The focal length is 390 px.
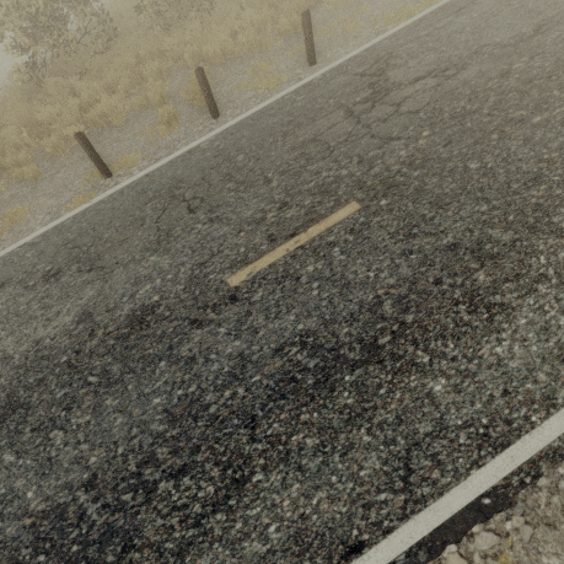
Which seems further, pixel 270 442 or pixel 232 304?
pixel 232 304

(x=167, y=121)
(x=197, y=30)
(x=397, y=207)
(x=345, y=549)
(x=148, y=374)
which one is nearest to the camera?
(x=345, y=549)

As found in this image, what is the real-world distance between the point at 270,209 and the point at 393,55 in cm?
444

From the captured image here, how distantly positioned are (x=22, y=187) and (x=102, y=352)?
5585 mm

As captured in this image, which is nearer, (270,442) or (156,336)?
(270,442)

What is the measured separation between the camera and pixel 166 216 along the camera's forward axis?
6736 mm

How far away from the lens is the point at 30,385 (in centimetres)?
525

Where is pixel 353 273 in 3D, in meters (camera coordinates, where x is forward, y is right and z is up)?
(5.25, 0.94, 0.10)

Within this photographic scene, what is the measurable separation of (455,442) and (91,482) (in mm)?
4024

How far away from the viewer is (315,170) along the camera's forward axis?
259 inches

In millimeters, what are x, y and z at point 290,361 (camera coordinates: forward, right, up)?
(4705, 99, -978)

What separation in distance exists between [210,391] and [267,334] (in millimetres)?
987

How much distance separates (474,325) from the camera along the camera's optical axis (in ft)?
15.0

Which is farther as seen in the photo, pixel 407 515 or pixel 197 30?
pixel 197 30

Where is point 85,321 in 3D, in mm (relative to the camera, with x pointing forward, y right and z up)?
(5721, -2920, -596)

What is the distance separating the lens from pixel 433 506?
366 cm

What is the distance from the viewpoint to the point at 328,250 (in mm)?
5552

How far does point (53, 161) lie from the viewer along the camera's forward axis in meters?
9.03

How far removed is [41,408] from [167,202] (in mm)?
3825

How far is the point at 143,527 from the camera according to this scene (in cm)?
396

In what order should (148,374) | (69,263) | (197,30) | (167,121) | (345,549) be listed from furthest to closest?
1. (197,30)
2. (167,121)
3. (69,263)
4. (148,374)
5. (345,549)

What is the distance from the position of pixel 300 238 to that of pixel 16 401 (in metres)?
4.51

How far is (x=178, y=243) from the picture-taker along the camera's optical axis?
20.5ft
